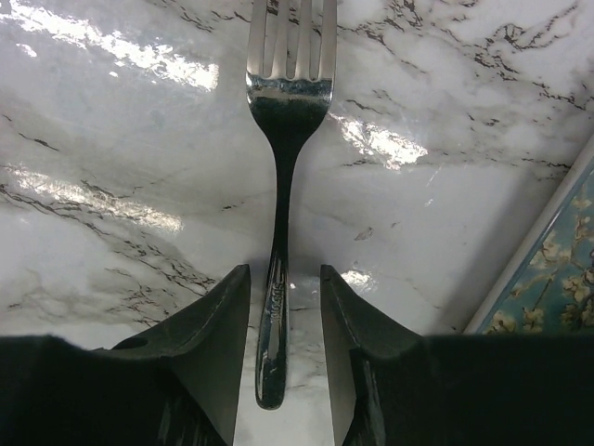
What's the distance to the spot at (316, 318) from the camera position in cm? Answer in a sentence. That's 16.2 centimeters.
Between the spot at (539, 19) and the spot at (413, 384), which is nearer the lens? Answer in a sentence. The spot at (413, 384) is the nearer one.
the depth at the spot at (85, 202) in cm? Answer in a sentence. That's 14.0 centimeters.
Find the distance between the spot at (18, 77) and the camera. I need it in cm. Tell me briefly. Roughly 12.3 centimeters from the viewpoint.
How much distance separates the camera from the spot at (531, 100) in cm? Answer in a sentence. Its depth is about 13.1 centimeters.
How far away from the viewer does the spot at (147, 84) sit in cm? Answer in a sentence. It's 12.5 centimeters away.
